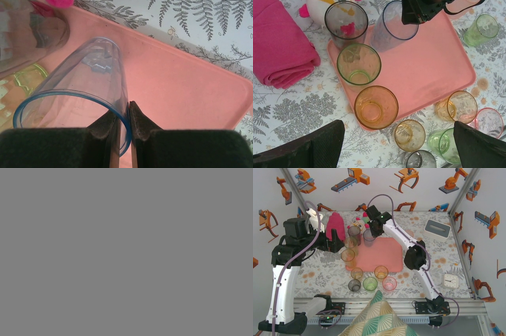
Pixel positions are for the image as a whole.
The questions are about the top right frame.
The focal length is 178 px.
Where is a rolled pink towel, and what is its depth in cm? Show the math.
Pixel: (280, 43)
Edges: (287, 11), (287, 88)
Span in the image = 88 − 11 = 77 px
Real span ≈ 18.0 cm
Distance from the camera = focal length × real span / span in the image = 178 × 18.0 / 77 = 41.6 cm
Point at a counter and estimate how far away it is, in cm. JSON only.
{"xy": [303, 110], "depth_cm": 43.5}
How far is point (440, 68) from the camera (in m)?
0.531
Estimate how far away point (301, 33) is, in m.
0.415
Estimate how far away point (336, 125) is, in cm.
13.1
